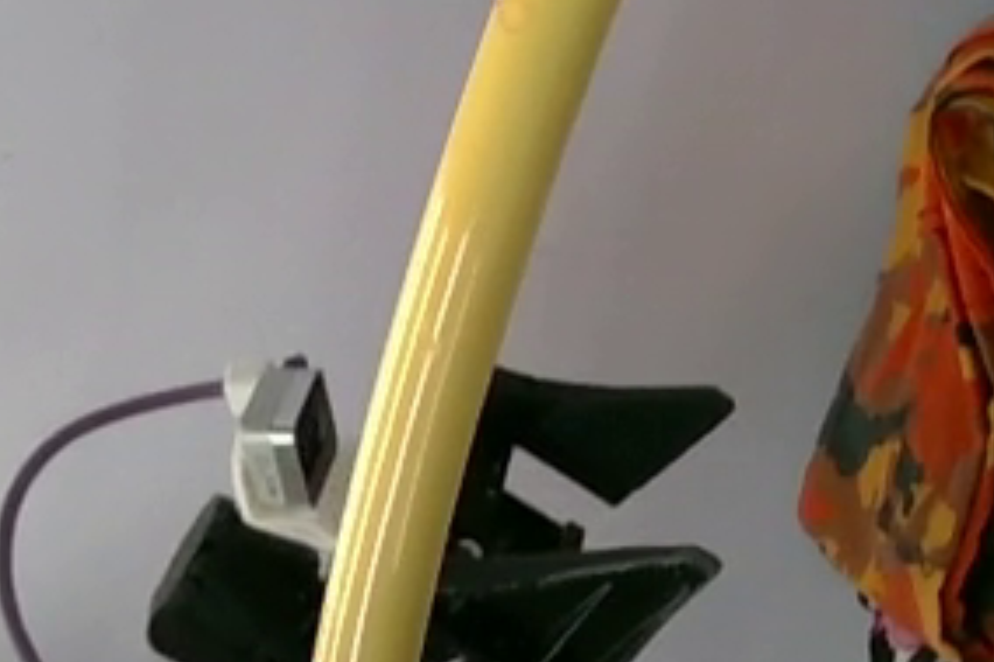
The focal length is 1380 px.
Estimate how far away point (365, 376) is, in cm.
86.1
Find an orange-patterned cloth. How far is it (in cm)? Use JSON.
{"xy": [929, 499], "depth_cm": 61.3}
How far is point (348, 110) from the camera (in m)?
0.795
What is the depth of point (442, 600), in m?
0.487
